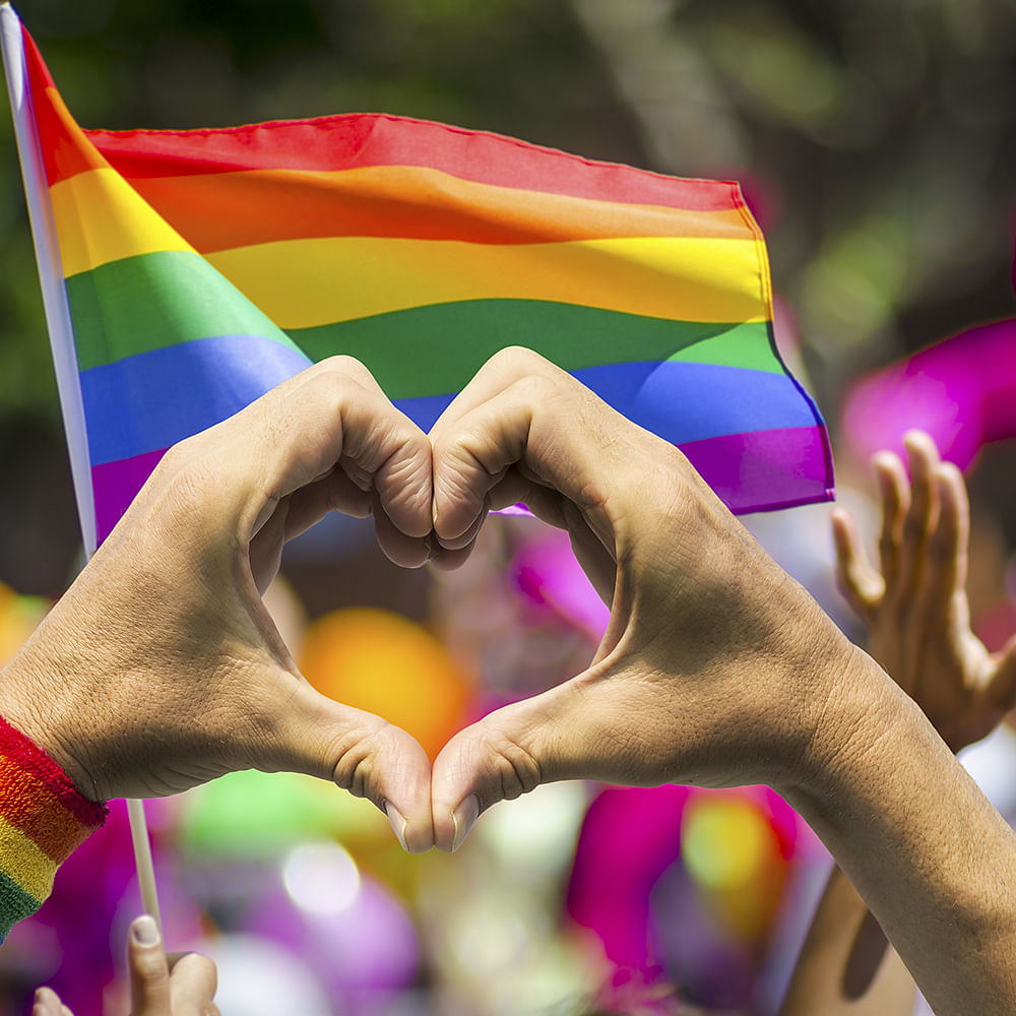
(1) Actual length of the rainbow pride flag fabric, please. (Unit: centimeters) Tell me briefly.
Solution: That's around 42.0 cm.
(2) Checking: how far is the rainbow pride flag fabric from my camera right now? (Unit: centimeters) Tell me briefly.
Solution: 87.8 cm or so.
